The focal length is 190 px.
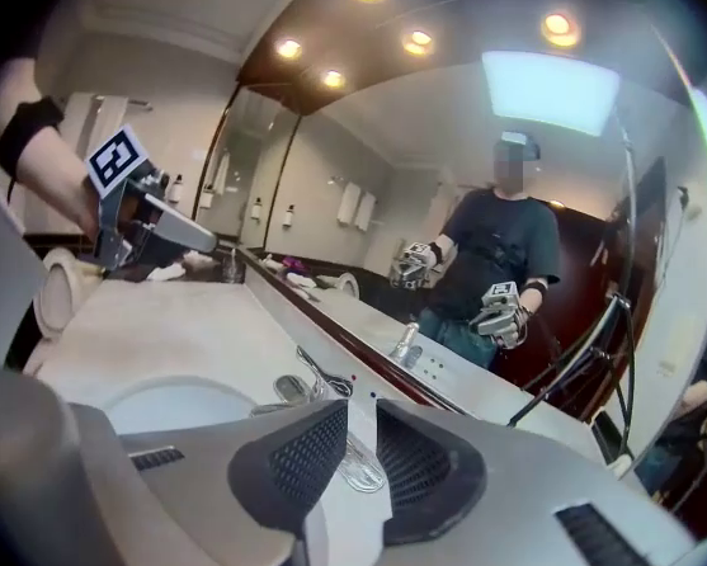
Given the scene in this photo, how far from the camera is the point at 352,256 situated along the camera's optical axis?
2003mm

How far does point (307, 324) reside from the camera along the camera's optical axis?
45.8 cm

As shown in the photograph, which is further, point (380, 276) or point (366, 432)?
point (380, 276)

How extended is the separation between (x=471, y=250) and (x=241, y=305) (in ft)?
3.074

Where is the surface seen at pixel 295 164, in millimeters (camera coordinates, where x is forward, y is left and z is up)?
(1321, 444, 900)

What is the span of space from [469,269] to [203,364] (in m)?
0.926

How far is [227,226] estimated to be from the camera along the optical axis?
123.6cm

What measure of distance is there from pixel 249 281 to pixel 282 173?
37.09 inches

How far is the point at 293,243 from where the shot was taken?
1.537 meters

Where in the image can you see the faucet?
[317, 390]

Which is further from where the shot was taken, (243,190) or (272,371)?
(243,190)

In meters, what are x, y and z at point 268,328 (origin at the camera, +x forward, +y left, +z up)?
(0.538, 0.255, -0.131)

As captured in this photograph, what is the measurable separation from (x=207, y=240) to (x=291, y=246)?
1.410 meters

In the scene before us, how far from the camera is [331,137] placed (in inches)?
55.76

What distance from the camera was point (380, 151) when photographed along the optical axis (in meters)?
1.750

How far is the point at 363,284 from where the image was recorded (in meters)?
2.116

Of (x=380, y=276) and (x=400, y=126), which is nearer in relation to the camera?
(x=400, y=126)

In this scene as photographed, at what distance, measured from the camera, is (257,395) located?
296 mm
